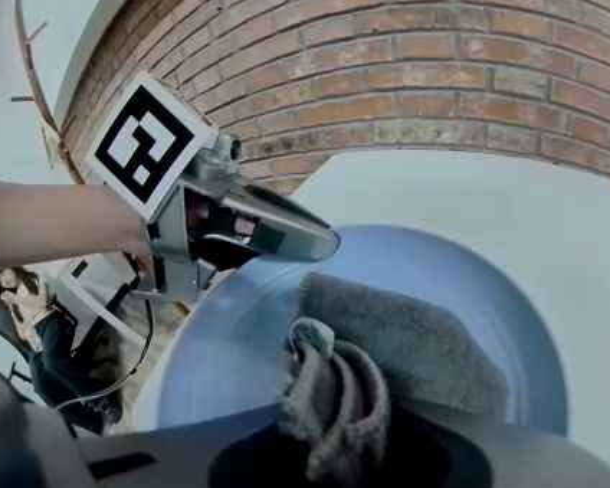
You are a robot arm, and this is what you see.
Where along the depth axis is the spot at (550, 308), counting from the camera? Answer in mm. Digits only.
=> 110
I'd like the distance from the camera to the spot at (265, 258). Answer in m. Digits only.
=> 0.199
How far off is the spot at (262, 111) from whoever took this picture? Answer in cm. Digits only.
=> 55.9
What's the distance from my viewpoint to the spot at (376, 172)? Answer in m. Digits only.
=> 0.398
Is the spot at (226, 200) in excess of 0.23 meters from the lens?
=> Nope.
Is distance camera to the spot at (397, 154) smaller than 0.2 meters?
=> Nope.
